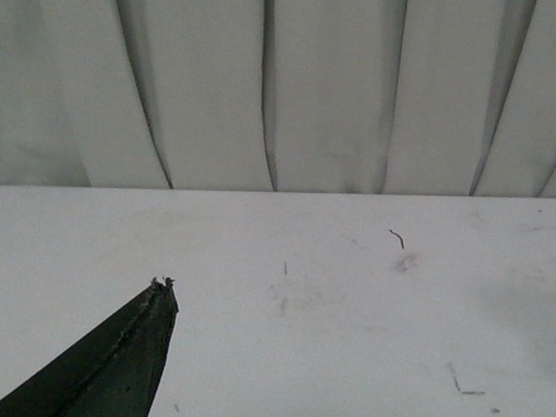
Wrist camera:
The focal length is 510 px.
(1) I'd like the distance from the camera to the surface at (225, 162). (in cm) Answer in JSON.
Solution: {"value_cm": 59.0}
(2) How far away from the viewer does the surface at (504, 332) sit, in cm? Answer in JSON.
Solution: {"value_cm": 43.0}
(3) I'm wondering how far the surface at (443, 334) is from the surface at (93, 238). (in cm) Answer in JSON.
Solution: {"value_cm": 36.5}
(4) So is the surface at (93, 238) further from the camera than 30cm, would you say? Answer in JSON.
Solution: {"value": true}
